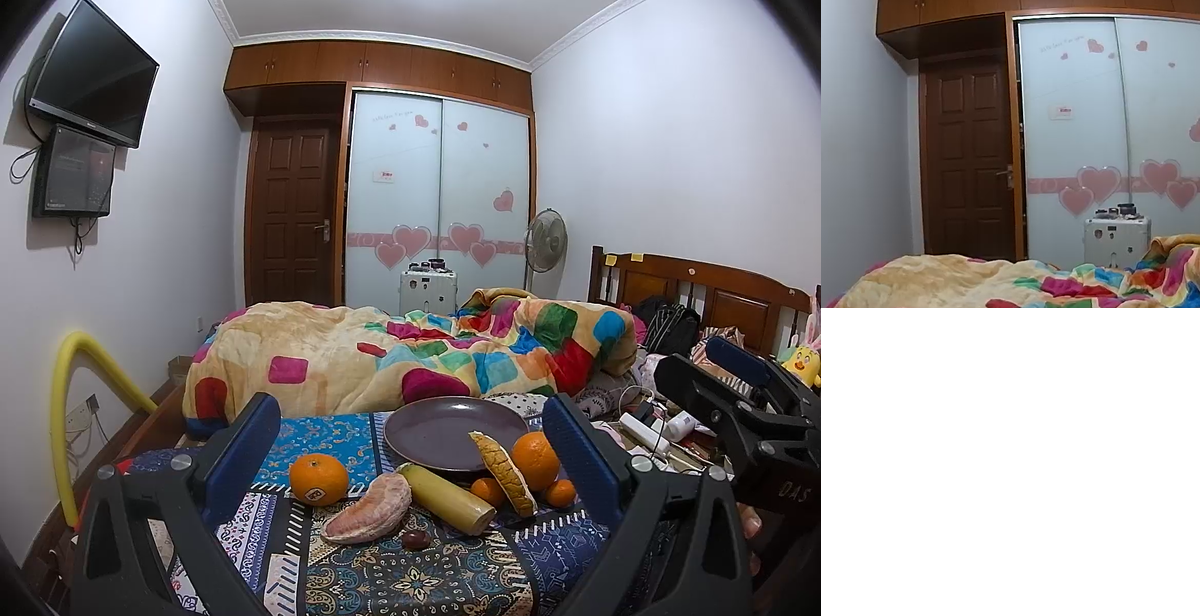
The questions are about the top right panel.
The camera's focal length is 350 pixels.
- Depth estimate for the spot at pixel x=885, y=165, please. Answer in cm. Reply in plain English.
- The spot at pixel x=885, y=165 lies at roughly 263.1 cm from the camera.
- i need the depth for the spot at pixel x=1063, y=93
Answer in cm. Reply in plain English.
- The spot at pixel x=1063, y=93 lies at roughly 235.1 cm from the camera.
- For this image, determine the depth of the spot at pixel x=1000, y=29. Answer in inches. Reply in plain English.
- Along the camera's viewing axis, the spot at pixel x=1000, y=29 is 105.1 in out.
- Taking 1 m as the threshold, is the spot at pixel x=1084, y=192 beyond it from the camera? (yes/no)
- Yes
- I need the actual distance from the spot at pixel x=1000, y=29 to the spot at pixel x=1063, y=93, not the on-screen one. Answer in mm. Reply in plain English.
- In the real scene, the spot at pixel x=1000, y=29 and the spot at pixel x=1063, y=93 are separated by 784 mm, point to point.
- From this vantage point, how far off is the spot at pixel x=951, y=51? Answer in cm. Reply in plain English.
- Seen from the camera, the spot at pixel x=951, y=51 lies at a depth of 309.9 cm.
